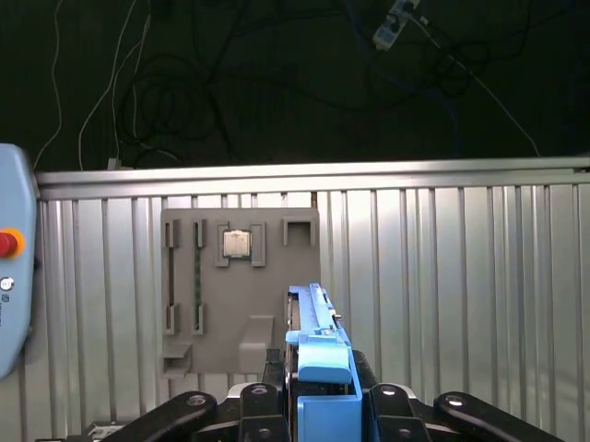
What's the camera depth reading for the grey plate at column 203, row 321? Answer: 46.0 centimetres.
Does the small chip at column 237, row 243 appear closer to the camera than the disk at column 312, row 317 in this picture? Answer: No.
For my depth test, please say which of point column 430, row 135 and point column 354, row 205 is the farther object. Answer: Point column 430, row 135.
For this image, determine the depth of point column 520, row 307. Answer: 49.7 centimetres.
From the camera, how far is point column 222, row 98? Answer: 131.8 centimetres.
